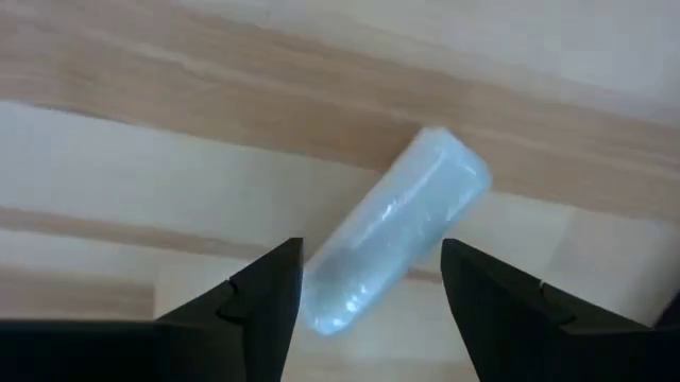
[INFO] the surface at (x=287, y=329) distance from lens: 0.087m
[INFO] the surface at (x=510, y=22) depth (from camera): 0.110m
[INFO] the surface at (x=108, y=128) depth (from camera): 0.110m
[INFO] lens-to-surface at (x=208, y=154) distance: 0.117m
